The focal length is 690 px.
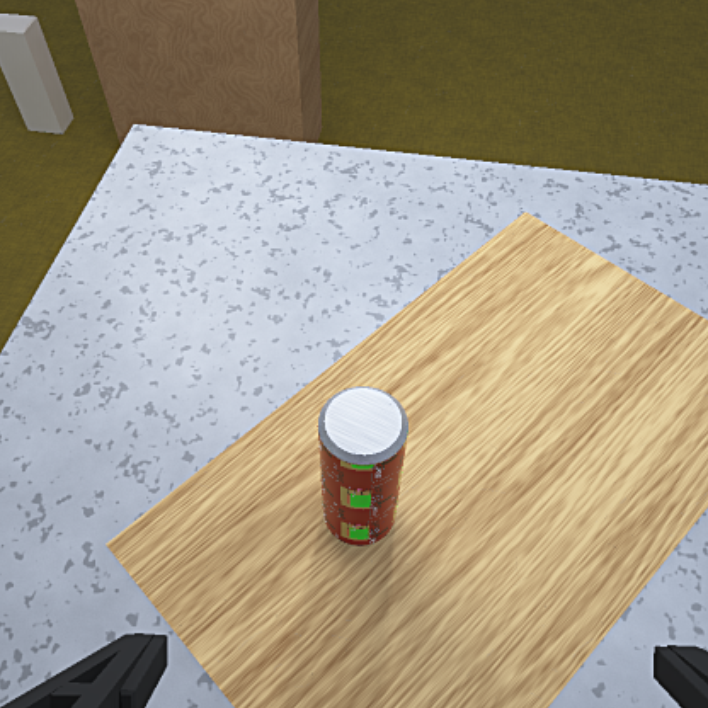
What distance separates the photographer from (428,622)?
46.7cm

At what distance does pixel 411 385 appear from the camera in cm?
58.0

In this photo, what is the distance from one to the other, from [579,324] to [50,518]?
463 mm

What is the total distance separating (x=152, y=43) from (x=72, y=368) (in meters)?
1.206

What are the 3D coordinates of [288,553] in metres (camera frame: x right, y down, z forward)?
(-0.047, 0.143, 0.493)

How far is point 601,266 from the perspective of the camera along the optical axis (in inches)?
26.02

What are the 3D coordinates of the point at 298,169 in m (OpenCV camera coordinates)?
(-0.059, -0.197, 0.743)

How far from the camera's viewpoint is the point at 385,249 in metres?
0.673

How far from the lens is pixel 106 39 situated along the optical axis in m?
1.555

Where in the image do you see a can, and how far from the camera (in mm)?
(361, 463), 391 mm

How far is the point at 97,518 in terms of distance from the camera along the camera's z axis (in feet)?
1.663

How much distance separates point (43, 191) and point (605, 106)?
1524 mm

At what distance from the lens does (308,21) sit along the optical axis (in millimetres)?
1562

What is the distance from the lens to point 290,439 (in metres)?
0.548
